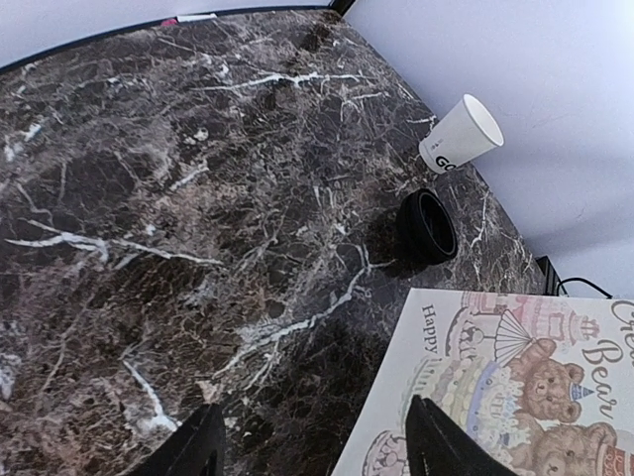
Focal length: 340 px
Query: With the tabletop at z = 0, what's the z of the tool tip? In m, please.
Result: 0.154 meters
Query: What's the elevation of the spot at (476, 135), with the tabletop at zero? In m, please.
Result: 0.098 meters
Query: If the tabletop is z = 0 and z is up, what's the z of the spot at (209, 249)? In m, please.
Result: 0.000 meters
